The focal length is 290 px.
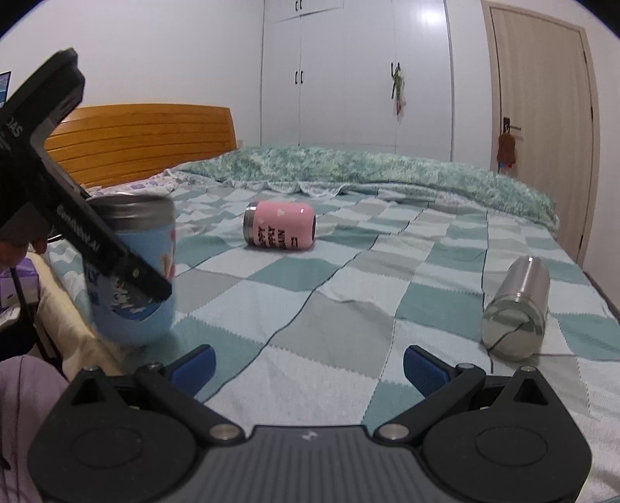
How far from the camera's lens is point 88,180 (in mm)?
1156

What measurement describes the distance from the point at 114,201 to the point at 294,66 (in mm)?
2655

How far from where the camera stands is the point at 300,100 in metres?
2.16

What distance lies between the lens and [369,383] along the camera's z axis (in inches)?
7.75

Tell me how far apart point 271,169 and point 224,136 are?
3.678ft

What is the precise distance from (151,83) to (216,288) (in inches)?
75.76

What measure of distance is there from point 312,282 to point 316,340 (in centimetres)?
12.1

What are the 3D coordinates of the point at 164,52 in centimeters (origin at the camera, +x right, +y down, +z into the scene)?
(-101.8, -158.8, 133.3)

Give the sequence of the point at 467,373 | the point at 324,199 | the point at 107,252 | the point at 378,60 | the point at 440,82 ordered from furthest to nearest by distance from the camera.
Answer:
the point at 378,60 > the point at 440,82 > the point at 324,199 > the point at 107,252 > the point at 467,373

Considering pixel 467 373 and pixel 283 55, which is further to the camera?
pixel 283 55

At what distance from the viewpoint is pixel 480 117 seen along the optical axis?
5.080ft

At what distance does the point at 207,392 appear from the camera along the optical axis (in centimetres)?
18.5

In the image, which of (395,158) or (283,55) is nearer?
(395,158)

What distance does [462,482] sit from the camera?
0.04 meters

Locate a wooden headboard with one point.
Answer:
(143, 142)

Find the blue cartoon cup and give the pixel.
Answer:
(143, 325)

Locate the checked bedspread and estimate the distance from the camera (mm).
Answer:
[349, 310], 294 mm

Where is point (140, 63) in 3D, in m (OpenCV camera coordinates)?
(-1.110, -1.414, 1.229)

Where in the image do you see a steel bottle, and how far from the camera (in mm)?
[517,308], 199 mm

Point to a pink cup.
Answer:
(279,226)

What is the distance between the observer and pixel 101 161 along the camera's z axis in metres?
1.21

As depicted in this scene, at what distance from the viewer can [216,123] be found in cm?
192.0
